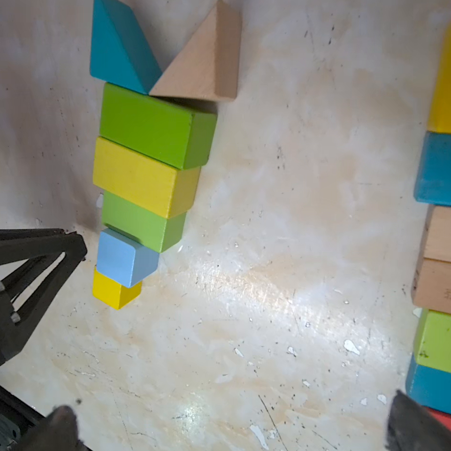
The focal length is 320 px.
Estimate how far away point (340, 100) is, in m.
0.167
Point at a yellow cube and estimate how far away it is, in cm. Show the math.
Pixel: (115, 294)
Edges: (93, 285), (135, 297)
Size in the image = sqrt((135 - 93)^2 + (297 - 285)^2) = 44 px
True size ≈ 3.1 cm
Distance = focal length * true size / size in the image = 320 * 3.1 / 44 = 22.5 cm
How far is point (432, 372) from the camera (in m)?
0.171
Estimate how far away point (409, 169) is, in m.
0.163
